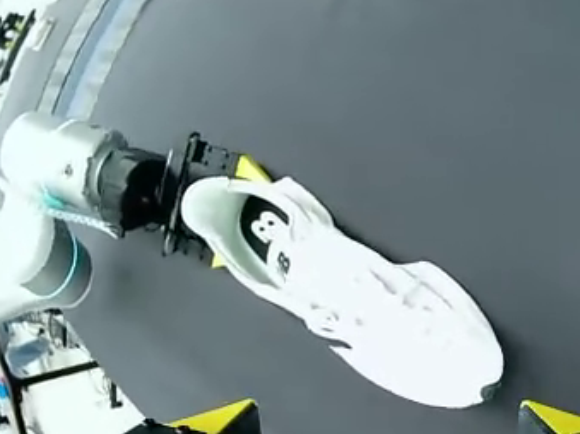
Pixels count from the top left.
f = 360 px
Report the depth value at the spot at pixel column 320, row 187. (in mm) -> 360 mm
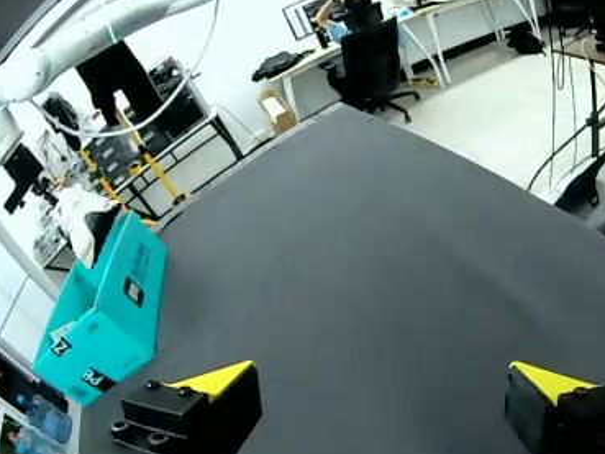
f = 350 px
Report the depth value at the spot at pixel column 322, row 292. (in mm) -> 494 mm
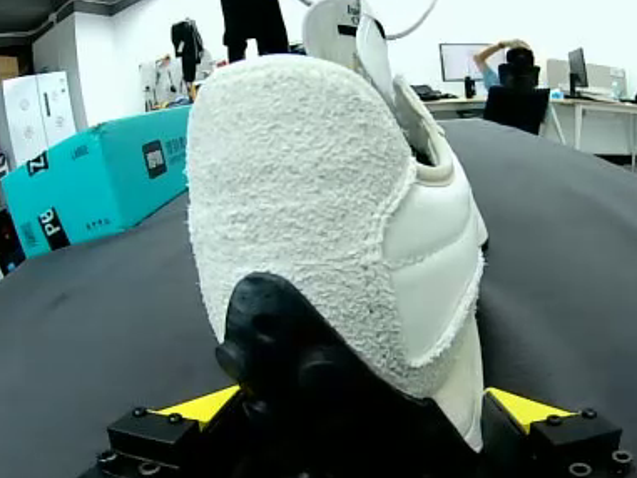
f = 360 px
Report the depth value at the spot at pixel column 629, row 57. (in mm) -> 2312 mm
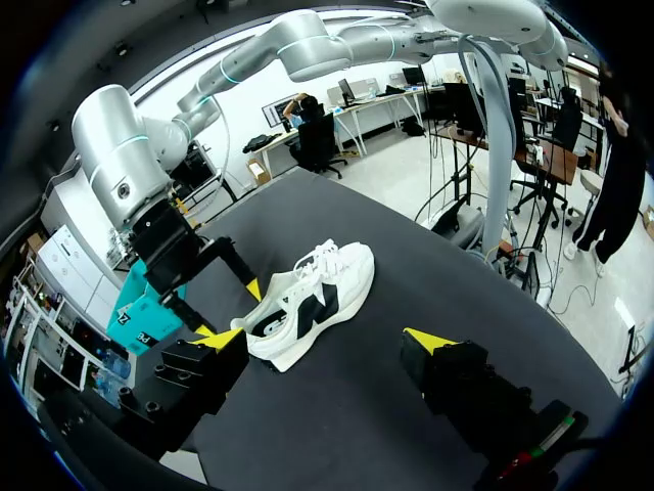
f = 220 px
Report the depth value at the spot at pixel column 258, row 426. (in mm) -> 262 mm
